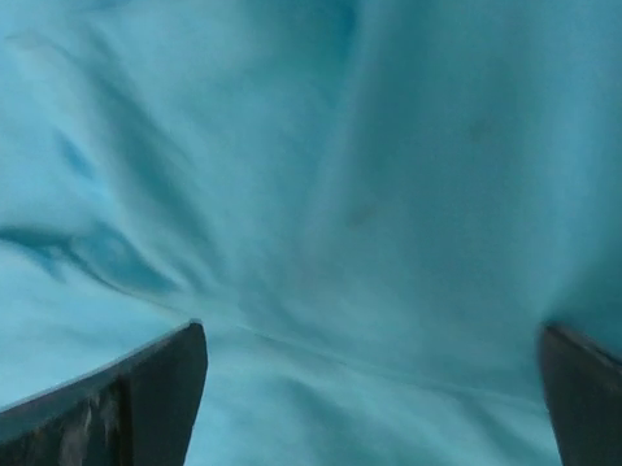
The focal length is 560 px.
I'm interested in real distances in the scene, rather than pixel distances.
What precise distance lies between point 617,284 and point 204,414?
0.14 m

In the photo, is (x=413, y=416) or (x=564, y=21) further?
(x=413, y=416)

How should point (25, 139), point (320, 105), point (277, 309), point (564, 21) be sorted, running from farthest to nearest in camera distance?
point (25, 139)
point (277, 309)
point (320, 105)
point (564, 21)

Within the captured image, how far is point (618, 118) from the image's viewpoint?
11.9 centimetres

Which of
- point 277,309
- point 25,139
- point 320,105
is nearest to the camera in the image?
point 320,105

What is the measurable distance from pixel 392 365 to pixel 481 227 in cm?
5.0

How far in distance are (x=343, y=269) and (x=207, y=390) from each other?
2.94 inches

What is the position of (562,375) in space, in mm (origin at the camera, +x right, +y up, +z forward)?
(60, -34, 126)

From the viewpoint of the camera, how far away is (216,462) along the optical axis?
21.0 centimetres

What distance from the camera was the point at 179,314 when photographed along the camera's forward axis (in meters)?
0.19

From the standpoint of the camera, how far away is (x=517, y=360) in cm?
14.8

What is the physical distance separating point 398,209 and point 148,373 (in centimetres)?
7.3

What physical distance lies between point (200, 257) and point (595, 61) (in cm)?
12.2

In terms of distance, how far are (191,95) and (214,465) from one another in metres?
0.13

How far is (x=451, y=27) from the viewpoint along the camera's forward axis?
0.419 feet

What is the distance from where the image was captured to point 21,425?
0.09m

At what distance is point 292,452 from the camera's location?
193 mm

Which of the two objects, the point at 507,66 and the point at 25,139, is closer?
the point at 507,66

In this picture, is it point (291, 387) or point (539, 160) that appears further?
point (291, 387)

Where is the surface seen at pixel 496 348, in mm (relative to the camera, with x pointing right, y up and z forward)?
(51, -32, 149)

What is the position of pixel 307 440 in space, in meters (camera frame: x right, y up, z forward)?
(-0.001, -0.070, 0.188)

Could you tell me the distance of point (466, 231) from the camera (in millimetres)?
142

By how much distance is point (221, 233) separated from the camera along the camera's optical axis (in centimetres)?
17.3
